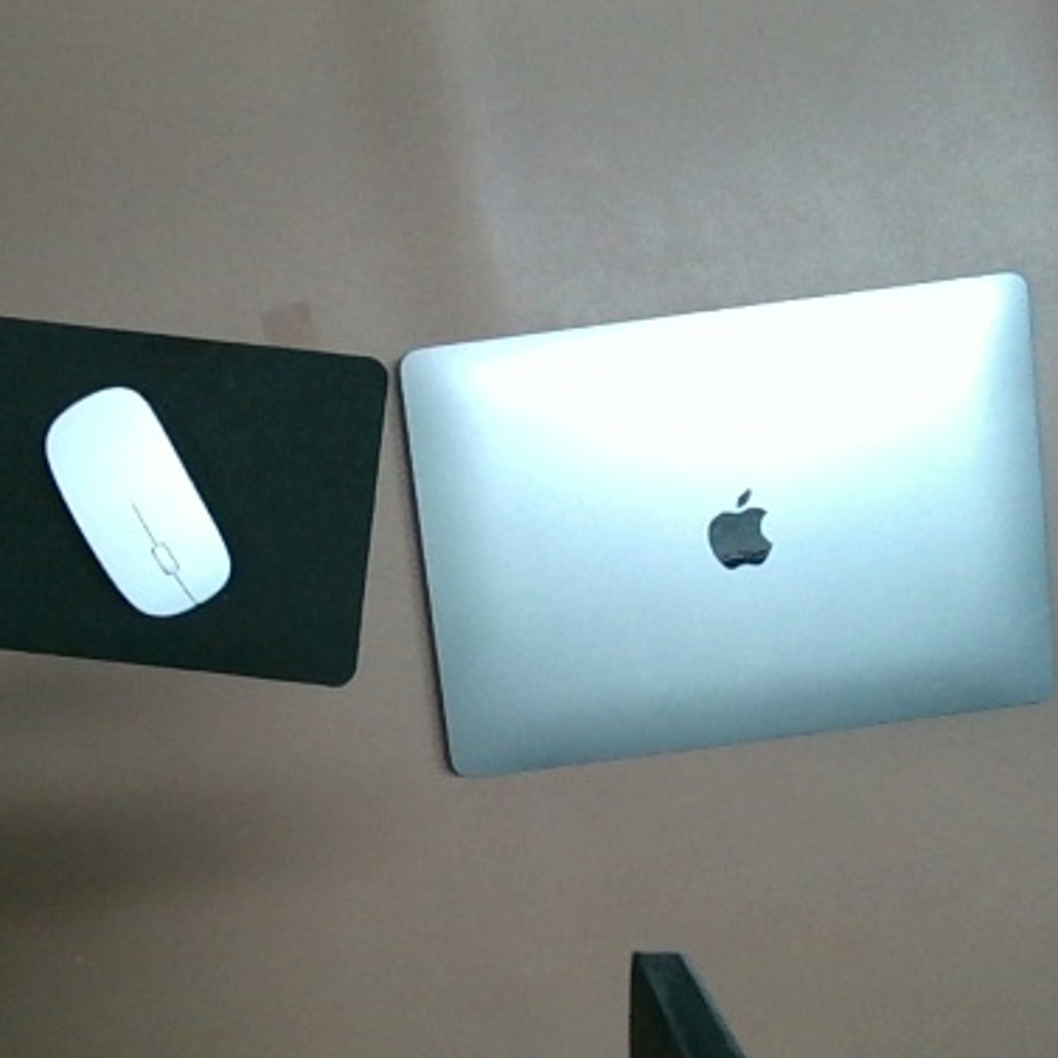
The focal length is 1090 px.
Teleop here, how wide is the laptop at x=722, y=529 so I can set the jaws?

Side to side, the width of the laptop at x=722, y=529 is about 20.8 cm.

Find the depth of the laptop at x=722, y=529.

The laptop at x=722, y=529 lies at roughly 52.5 cm from the camera.

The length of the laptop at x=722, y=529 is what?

Along its longest axis, the laptop at x=722, y=529 measures 29.9 cm.

